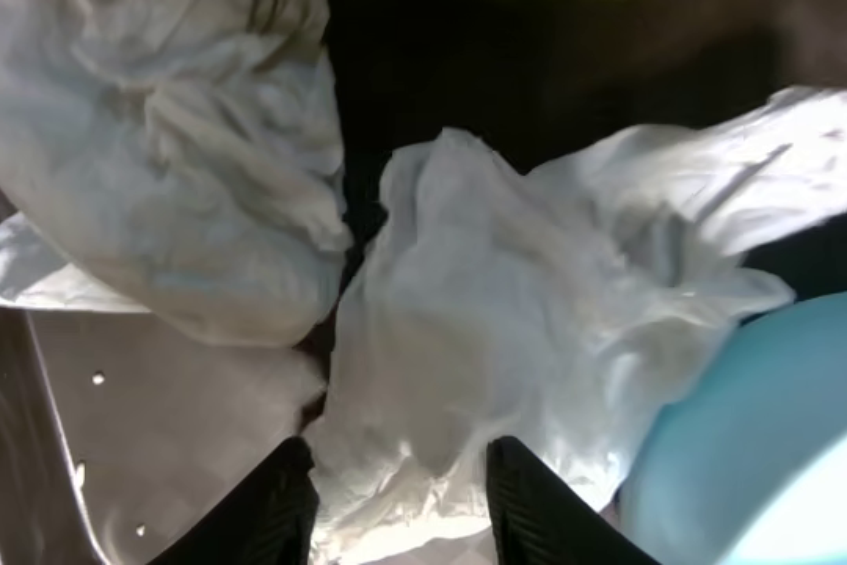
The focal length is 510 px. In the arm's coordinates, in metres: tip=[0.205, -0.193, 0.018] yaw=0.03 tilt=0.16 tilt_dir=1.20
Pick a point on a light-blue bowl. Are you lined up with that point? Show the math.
Light-blue bowl: pixel (759, 487)
Going straight down, the gripper lands at: (390, 463)
Offset right in the image ≈ 0.058 m
Offset up in the image ≈ 0.006 m (measured in the arm's xy plane; from this camera angle, the point appears below the landing spot)
Image right, in the arm's axes = (cos(yaw), sin(yaw)) = (cos(0.03), sin(0.03)) = (1.000, 0.030)
Image up, in the arm's axes = (-sin(yaw), cos(yaw)) = (-0.030, 1.000)
Move = offset right × image right + offset up × image up = 0.058 × (1.000, 0.030) + 0.006 × (-0.030, 1.000) = (0.058, 0.008) m
Target = tip + move = (0.205, -0.193) + (0.058, 0.008) = (0.263, -0.185) m
Distance to move = √(0.058² + 0.008²) = 0.059 m
Lined up (within 0.02 m)? 0.059 ≥ 0.02, so no
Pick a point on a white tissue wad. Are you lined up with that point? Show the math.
White tissue wad: pixel (143, 109)
Going straight down, the gripper lands at: (390, 463)
Offset right in the image ≈ -0.032 m
Offset up in the image ≈ 0.062 m
Image right, in the arm's axes = (cos(yaw), sin(yaw)) = (cos(0.03), sin(0.03)) = (1.000, 0.030)
Image up, in the arm's axes = (-sin(yaw), cos(yaw)) = (-0.030, 1.000)
Move = offset right × image right + offset up × image up = -0.032 × (1.000, 0.030) + 0.062 × (-0.030, 1.000) = (-0.034, 0.061) m
Target = tip + move = (0.205, -0.193) + (-0.034, 0.061) = (0.171, -0.132) m
Distance to move = √((-0.034)² + 0.061²) = 0.070 m
Lined up (within 0.02 m)? 0.070 ≥ 0.02, so no
